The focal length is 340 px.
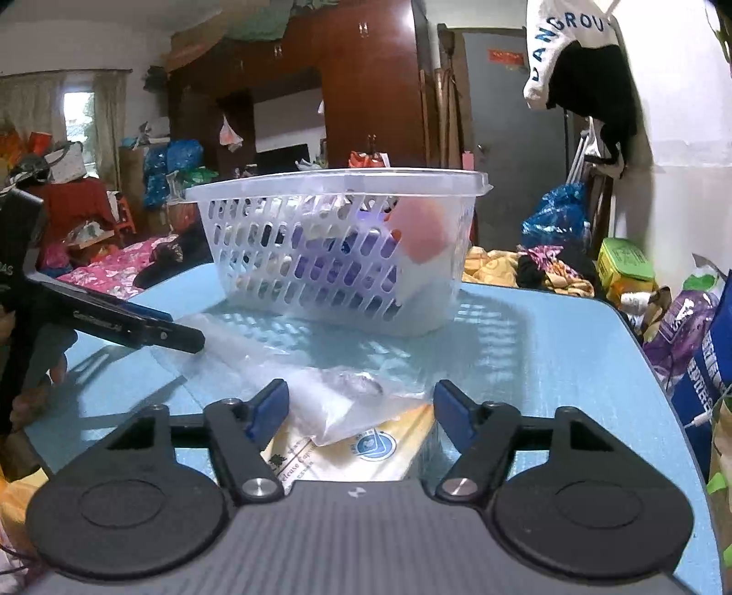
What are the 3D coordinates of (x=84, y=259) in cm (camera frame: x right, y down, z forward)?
(-220.6, -36.9, 202.5)

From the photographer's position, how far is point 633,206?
0.953 metres

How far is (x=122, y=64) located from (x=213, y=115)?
5.143ft

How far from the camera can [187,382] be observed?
0.219 m

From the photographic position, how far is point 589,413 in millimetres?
174

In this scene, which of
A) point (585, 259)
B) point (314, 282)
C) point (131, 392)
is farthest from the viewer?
point (585, 259)

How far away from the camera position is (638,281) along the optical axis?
79.3 centimetres

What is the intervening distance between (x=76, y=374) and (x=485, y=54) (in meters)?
2.883

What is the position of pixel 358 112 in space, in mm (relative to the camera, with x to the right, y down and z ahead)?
(-35, -1432, 2248)

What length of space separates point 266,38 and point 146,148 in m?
1.580

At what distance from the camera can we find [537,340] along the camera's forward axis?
0.844 feet

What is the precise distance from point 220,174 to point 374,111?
1586 mm

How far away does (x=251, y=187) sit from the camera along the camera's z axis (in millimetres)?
248

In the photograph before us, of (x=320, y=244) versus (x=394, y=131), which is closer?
(x=320, y=244)

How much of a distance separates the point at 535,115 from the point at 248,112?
2688 millimetres

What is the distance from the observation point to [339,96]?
2239 millimetres

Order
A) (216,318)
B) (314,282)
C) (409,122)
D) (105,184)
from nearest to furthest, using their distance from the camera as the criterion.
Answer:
(314,282), (216,318), (409,122), (105,184)

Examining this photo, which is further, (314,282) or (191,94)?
(191,94)

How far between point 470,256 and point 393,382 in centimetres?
107.2

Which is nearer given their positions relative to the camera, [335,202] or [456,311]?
[335,202]

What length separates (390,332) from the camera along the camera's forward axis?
0.274 metres

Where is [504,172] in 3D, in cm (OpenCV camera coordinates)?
(107.2, -101.3, 230.2)

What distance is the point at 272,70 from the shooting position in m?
2.304
